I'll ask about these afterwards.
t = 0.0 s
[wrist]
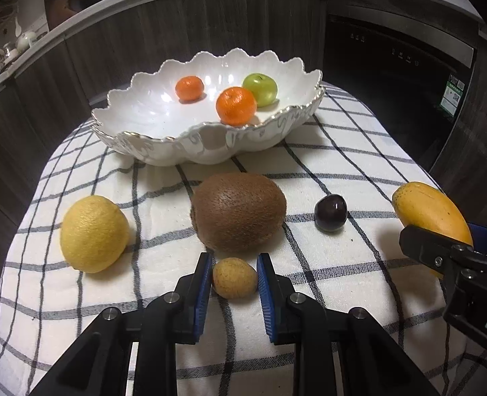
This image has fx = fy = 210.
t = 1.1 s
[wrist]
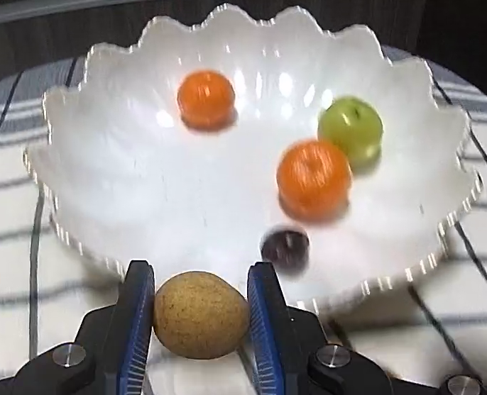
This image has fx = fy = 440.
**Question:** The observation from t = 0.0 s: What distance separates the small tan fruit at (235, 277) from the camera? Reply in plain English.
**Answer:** Estimated at 0.107 metres.

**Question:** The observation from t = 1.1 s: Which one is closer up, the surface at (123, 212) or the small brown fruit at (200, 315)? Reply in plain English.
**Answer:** The small brown fruit at (200, 315) sits closer.

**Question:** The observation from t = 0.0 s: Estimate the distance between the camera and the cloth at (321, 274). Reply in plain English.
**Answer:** Its depth is about 0.132 metres.

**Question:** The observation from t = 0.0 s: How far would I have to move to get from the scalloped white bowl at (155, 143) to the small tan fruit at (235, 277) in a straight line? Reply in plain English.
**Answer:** Best guess: 0.110 metres.

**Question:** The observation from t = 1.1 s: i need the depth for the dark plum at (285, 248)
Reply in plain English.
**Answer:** 0.245 metres, roughly.

